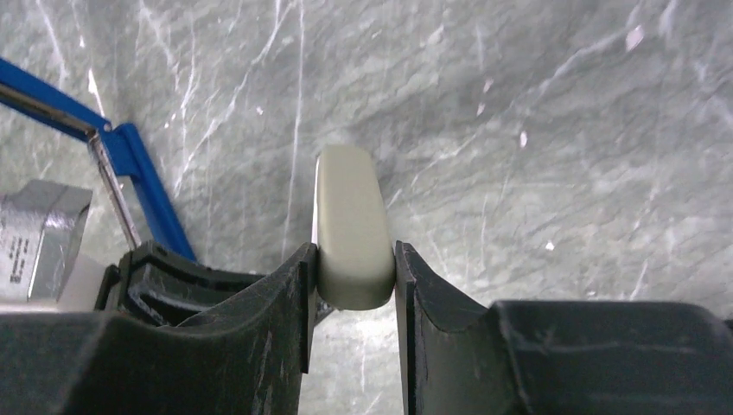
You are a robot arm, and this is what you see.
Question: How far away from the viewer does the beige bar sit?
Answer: It's about 5.6 inches away.

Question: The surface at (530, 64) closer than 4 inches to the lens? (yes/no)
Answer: No

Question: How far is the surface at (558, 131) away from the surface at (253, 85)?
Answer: approx 8.5 inches

